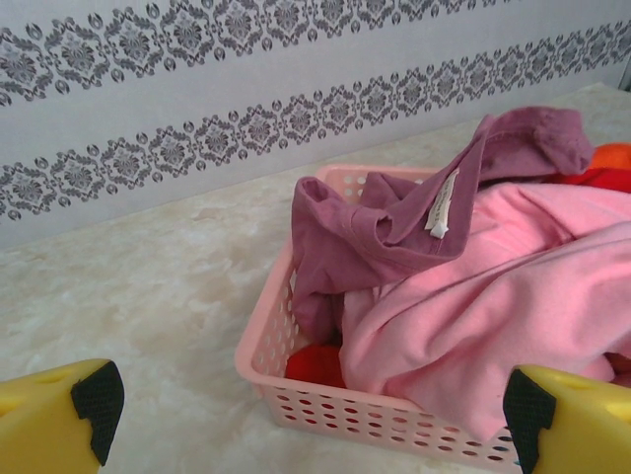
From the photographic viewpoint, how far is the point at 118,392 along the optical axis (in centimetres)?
9.4

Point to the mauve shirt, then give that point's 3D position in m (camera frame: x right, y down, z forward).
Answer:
(375,227), at (0.036, -0.007, 0.211)

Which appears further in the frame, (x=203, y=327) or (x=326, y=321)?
(x=203, y=327)

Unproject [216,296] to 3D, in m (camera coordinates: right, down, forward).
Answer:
(-0.095, 0.058, 0.398)

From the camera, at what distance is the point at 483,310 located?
0.184 meters

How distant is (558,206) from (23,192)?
558 millimetres

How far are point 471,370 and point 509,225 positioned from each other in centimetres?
8.9

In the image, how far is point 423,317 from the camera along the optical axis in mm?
205

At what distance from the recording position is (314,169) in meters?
0.574

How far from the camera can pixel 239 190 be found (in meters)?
0.554

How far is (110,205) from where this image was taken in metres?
0.520

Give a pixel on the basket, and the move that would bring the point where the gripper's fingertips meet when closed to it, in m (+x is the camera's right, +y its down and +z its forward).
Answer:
(345, 407), offset (0.021, 0.066, 0.139)

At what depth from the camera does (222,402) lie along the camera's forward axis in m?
0.308

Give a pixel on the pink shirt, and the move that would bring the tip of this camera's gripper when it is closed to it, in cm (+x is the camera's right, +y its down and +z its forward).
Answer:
[492, 315], offset (8.6, 0.1, 8.8)

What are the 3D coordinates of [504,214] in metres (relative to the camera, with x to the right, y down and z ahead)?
(0.114, -0.015, 0.225)

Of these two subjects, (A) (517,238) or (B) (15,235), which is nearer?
(A) (517,238)

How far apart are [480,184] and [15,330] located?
0.452 m

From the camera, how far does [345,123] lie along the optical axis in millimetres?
572

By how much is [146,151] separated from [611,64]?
0.796 m

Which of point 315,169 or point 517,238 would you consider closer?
point 517,238
